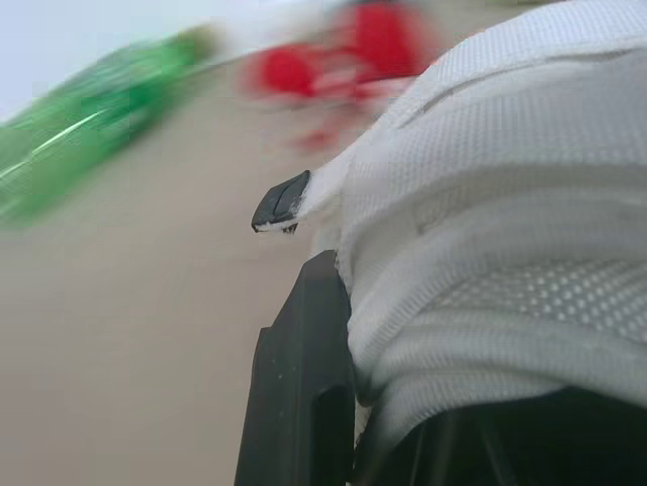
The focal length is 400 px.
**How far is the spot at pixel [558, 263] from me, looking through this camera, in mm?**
roughly 56 millimetres

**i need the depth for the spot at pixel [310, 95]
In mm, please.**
roughly 304 millimetres

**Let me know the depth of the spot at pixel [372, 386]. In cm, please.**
roughly 5.8 centimetres

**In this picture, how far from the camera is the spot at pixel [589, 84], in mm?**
roughly 62 millimetres

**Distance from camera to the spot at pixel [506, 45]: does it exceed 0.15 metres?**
no

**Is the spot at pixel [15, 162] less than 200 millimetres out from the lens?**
no

